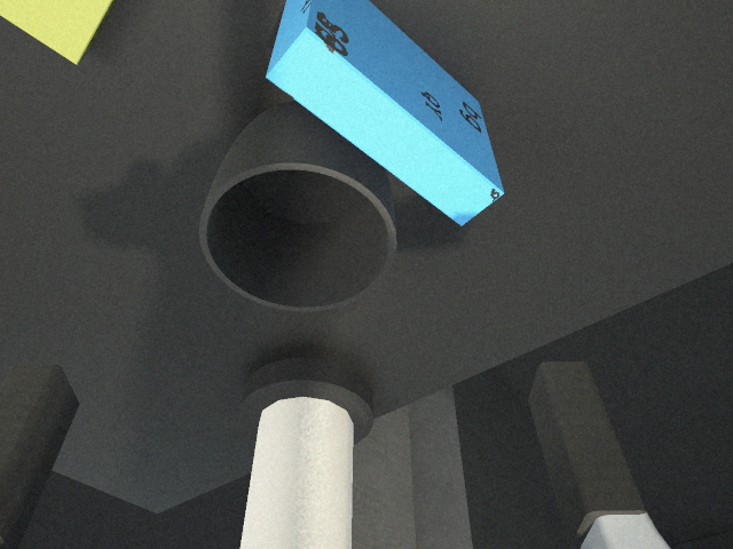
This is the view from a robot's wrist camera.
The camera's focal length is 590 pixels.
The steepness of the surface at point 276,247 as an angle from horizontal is 83 deg.
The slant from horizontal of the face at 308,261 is 85 deg.
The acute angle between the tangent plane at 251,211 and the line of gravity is 11 deg.
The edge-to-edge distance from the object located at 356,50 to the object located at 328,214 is 15 mm.
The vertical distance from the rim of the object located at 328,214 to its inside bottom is 52 mm.
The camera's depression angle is 46 deg.
